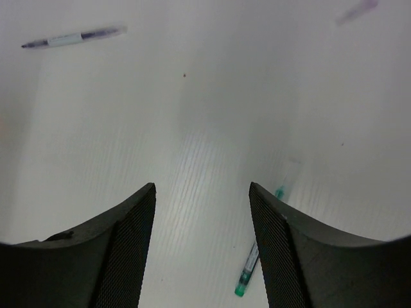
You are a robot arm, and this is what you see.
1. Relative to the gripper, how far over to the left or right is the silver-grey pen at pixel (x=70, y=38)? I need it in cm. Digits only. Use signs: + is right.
-15.6
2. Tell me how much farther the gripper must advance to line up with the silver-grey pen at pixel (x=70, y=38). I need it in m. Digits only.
0.217
